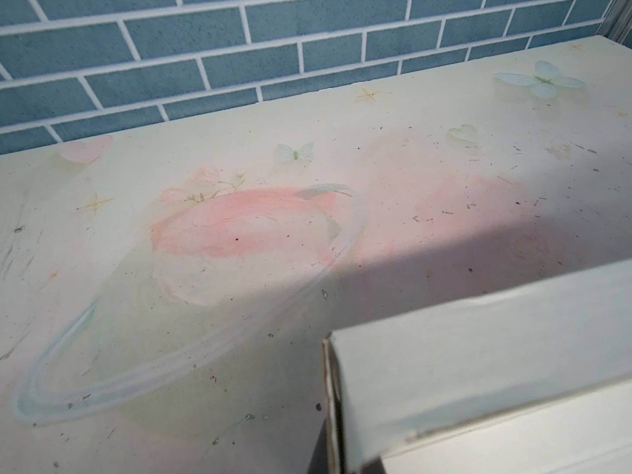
What's the length of the vector from the point at column 126, row 34 to the point at column 557, row 210? I need it in cm. Number only. 47.5
Which is further into the scene, the point at column 557, row 210 or the point at column 126, row 34? point at column 126, row 34
The point at column 52, row 200 or the point at column 193, row 115: which one is nearer the camera? point at column 52, row 200
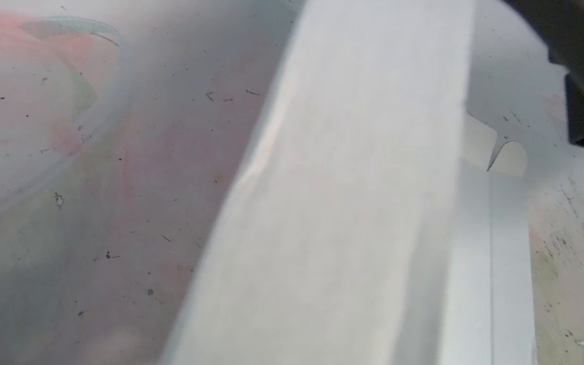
What's the length of the vector from the point at column 543, row 209 to the point at column 130, row 92? I need it in cm. Number only. 33.4
Which is further into the scene, the point at column 80, row 240 or the point at column 86, row 96? point at column 86, row 96
The point at column 130, row 92 or the point at column 31, row 233: which one is nearer the camera? point at column 31, row 233
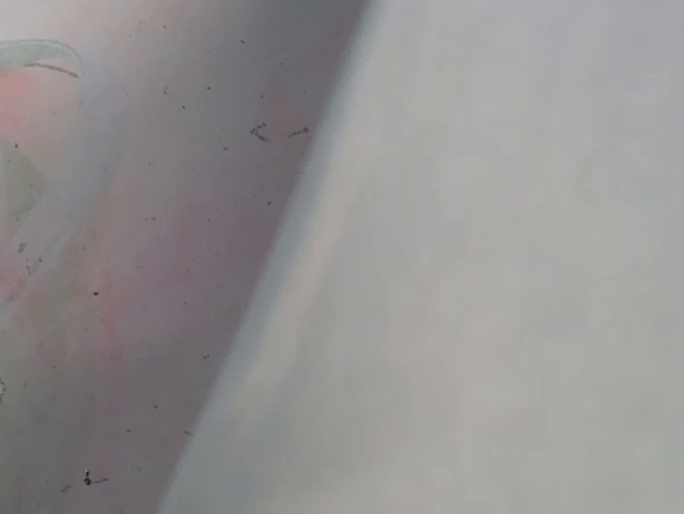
What's the length of the vector from the point at column 204, row 57 to the point at column 75, row 244? I need it in cm. Number only. 7.8
Which is further into the scene, the point at column 204, row 57 or the point at column 68, row 201? point at column 204, row 57
The point at column 57, row 355 or the point at column 14, row 108: which one is nearer the camera? point at column 57, row 355
